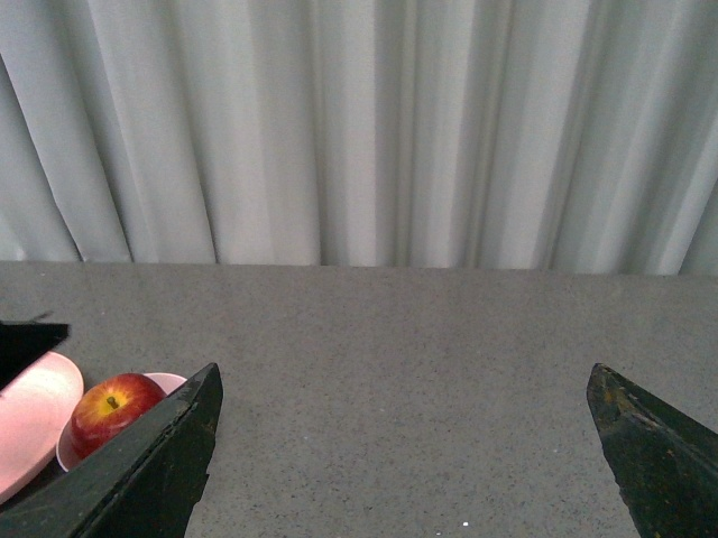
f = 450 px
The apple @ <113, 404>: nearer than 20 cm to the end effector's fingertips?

no

